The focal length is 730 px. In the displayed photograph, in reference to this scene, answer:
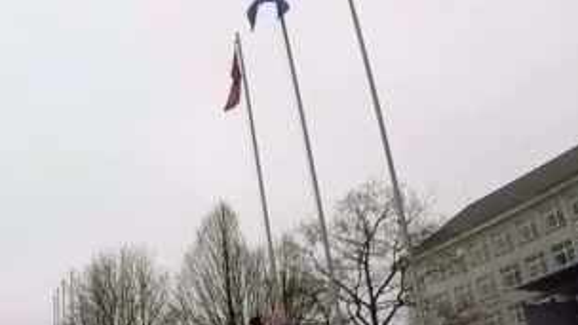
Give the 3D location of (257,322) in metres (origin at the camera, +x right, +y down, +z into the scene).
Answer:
(-0.91, 4.44, 20.26)

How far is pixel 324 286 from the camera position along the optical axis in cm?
4037

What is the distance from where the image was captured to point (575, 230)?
199 feet

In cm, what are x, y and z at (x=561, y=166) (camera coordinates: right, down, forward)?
(2420, 37, 7010)

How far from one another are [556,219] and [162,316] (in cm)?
3601

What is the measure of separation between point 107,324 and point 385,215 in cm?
1752

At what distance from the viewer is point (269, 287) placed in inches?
1457

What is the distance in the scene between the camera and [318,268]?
4132 centimetres

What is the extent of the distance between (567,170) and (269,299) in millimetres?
39963

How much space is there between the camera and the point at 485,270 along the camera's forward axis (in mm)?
70013

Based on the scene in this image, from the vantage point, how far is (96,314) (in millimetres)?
42360

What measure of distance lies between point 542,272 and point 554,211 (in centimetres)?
509

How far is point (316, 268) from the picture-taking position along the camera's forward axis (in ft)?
136

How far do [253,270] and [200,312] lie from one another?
12.0ft

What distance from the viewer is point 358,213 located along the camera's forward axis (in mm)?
43736

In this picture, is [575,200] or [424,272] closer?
[424,272]

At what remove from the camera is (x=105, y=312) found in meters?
42.2

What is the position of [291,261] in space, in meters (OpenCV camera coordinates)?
(0.06, 5.50, 40.81)

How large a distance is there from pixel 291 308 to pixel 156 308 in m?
8.81
